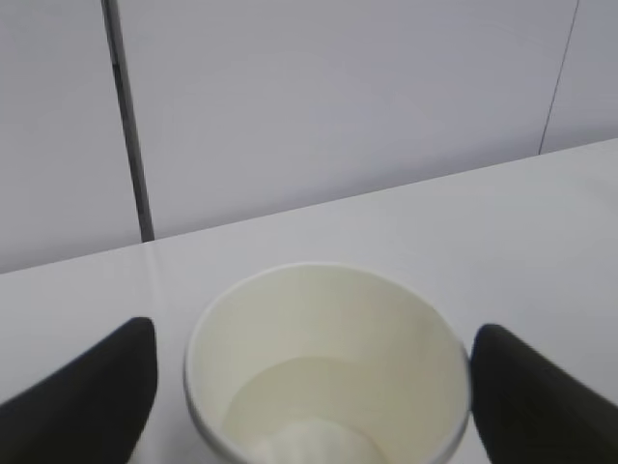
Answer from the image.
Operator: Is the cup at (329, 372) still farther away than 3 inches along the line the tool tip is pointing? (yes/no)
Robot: No.
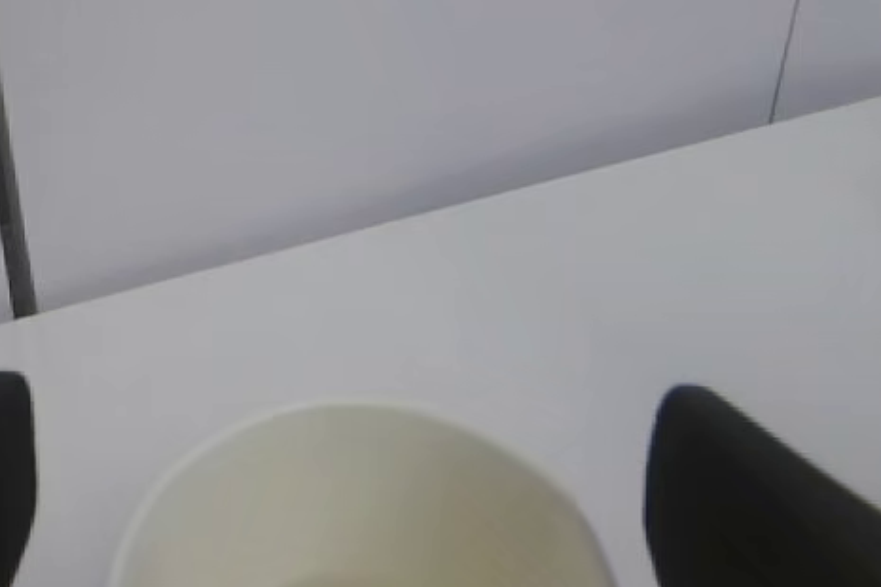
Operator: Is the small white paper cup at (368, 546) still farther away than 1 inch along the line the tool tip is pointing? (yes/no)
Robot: Yes.
